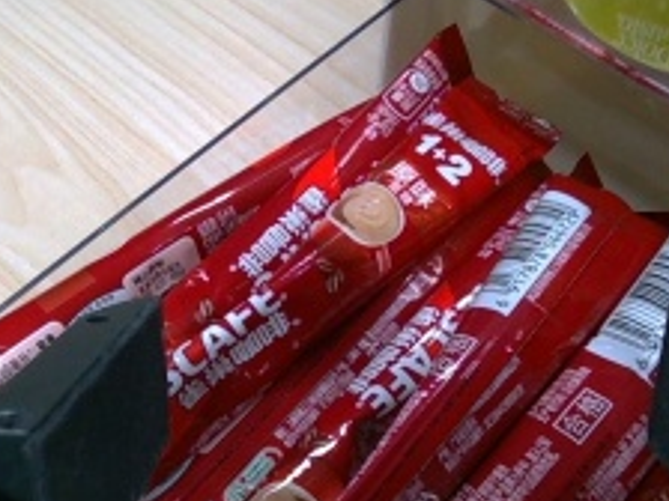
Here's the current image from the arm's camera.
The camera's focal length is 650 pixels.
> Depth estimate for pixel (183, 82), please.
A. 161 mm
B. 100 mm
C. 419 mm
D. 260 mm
D.
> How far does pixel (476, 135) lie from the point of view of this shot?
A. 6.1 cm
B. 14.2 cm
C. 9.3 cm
B.
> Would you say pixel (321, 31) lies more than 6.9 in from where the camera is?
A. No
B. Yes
B.
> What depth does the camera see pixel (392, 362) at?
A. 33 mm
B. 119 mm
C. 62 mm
B.
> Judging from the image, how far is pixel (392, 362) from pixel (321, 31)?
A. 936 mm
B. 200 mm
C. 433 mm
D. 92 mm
B.
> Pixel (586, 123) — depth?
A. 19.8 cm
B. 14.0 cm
B.
